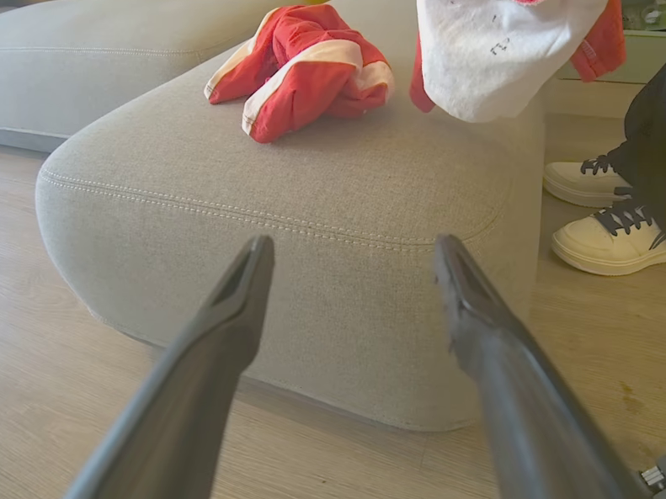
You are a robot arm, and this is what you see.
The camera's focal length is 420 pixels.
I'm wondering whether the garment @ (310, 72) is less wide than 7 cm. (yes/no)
no

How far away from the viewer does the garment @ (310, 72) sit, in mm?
Its depth is about 356 mm.

